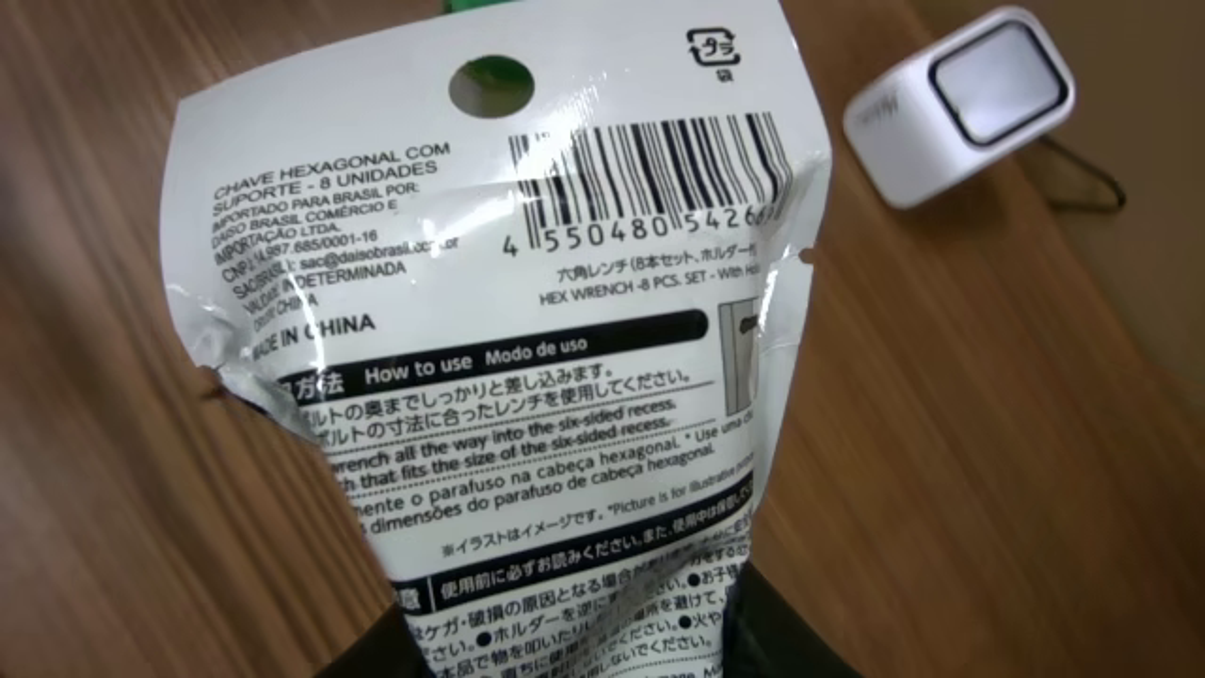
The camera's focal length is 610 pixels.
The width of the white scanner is 89 mm.
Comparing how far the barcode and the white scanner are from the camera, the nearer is the barcode.
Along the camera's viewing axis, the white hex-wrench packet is 60 mm out.
